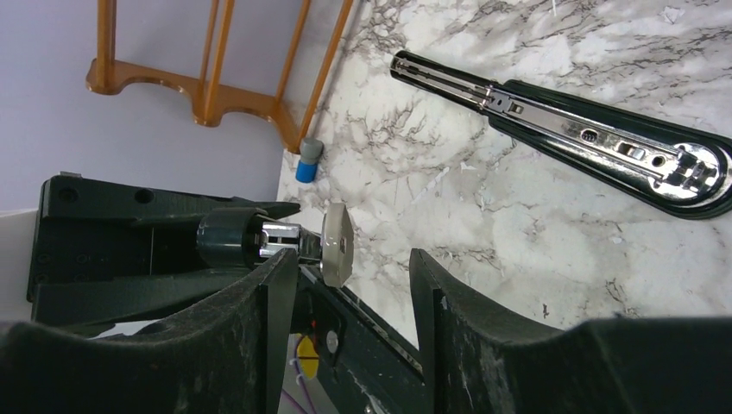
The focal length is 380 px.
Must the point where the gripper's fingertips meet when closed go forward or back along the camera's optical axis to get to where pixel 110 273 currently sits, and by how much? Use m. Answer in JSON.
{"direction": "forward", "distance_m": 0.046}

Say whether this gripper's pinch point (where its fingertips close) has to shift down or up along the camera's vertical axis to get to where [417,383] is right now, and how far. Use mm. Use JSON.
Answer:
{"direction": "down", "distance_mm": 144}

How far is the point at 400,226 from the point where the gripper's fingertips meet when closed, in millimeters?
242

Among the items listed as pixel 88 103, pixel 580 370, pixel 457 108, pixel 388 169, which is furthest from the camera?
pixel 88 103

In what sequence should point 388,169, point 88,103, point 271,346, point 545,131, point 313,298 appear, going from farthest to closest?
point 88,103
point 313,298
point 388,169
point 545,131
point 271,346

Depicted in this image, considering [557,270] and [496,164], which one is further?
[496,164]

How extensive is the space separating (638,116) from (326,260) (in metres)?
0.178

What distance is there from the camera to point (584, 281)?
0.740 ft

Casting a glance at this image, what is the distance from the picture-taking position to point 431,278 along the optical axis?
10.8cm

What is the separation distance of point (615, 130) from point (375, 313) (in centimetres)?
30.0

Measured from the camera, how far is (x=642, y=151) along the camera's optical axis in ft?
0.600

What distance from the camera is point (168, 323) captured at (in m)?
0.078

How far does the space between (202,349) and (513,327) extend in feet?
0.184

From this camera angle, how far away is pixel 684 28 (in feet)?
0.629

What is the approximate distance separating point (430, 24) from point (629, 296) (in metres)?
0.297

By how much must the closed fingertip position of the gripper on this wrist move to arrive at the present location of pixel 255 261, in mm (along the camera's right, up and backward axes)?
(-43, -4, -13)

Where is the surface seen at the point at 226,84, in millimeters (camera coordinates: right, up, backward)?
(-249, 220, -656)

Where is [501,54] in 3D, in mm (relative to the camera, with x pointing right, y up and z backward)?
(105, 121, -291)

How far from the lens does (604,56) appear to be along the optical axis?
0.738ft

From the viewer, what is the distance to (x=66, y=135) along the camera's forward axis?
1.941 feet

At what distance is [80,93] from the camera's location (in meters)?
0.587

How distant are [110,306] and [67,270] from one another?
3.1 cm

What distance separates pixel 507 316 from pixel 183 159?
714 millimetres

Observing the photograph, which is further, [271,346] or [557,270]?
[557,270]

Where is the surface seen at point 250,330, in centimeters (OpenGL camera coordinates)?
(-2.8, -2.9, -8.8)

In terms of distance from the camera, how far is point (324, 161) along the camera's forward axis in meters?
0.560

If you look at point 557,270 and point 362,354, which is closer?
point 557,270
